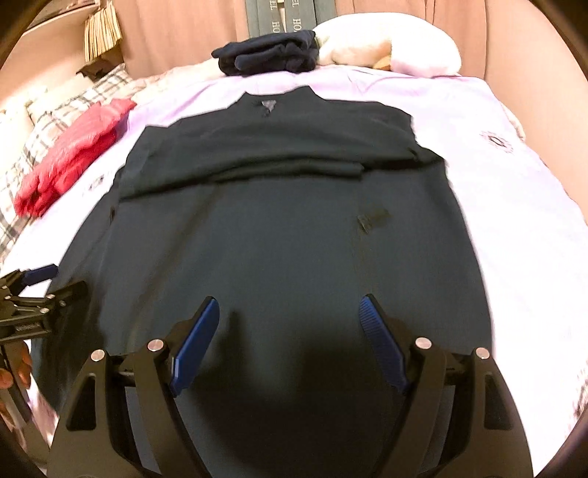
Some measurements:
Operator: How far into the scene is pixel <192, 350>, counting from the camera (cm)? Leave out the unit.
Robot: 7.5
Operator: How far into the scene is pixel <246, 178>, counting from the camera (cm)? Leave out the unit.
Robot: 25.3
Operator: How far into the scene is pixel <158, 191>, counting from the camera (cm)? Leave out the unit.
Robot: 26.7
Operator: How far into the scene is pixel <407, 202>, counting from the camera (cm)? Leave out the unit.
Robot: 19.6
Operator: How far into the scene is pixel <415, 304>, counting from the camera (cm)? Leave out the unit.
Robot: 13.5
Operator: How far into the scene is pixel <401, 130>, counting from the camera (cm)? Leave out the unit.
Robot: 24.5
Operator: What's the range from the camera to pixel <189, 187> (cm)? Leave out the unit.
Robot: 26.3
